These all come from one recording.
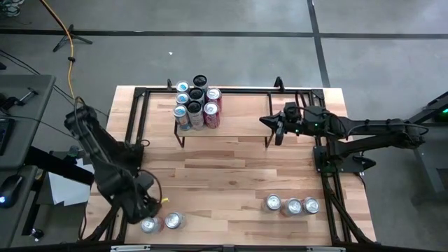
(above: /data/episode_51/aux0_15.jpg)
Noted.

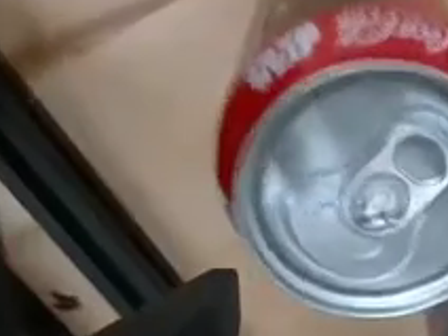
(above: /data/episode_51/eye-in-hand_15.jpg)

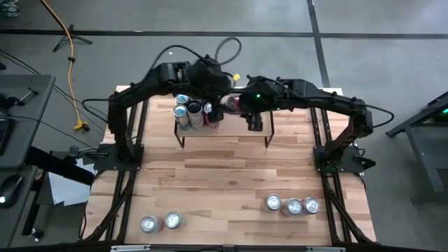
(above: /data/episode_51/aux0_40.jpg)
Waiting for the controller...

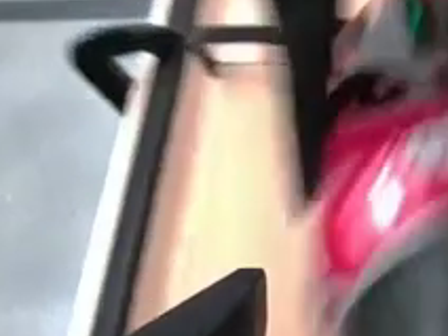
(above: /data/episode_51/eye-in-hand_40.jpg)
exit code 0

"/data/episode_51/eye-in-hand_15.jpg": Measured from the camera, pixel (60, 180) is 23.4 cm away.
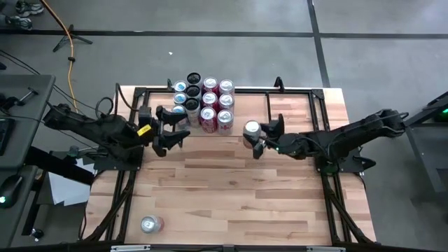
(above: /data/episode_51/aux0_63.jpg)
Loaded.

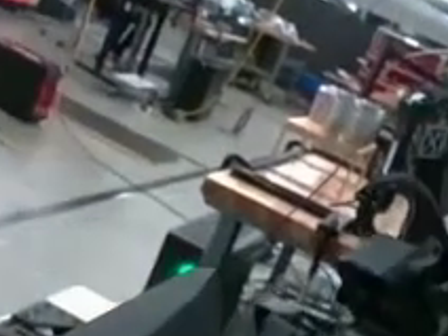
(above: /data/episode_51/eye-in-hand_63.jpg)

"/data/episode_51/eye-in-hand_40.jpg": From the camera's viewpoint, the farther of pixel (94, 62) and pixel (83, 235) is pixel (83, 235).
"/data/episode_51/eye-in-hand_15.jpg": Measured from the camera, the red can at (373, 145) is 11.8 cm away.
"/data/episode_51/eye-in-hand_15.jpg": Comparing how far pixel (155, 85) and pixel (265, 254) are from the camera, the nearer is pixel (265, 254).
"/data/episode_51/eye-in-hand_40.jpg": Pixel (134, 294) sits 50.5 cm from the camera.
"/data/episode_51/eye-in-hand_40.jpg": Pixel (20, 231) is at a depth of 161.3 cm.
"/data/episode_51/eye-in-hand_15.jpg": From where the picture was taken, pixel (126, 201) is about 26.4 cm away.
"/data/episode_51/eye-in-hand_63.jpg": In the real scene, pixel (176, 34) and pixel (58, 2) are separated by 93.9 cm, point to point.
